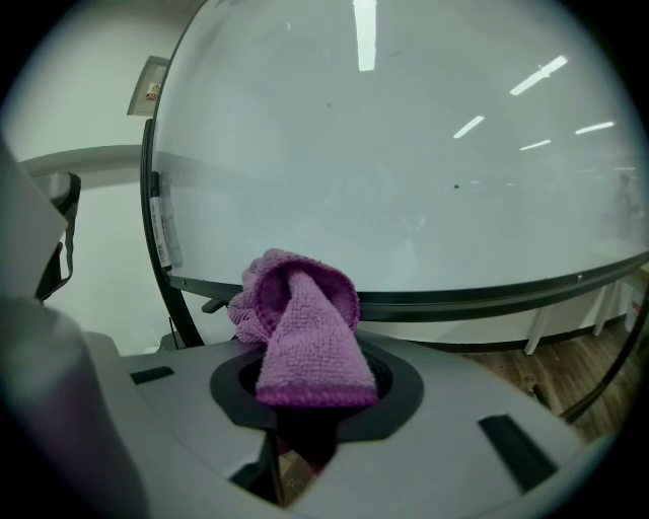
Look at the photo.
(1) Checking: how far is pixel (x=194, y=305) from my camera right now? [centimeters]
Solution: 73.8
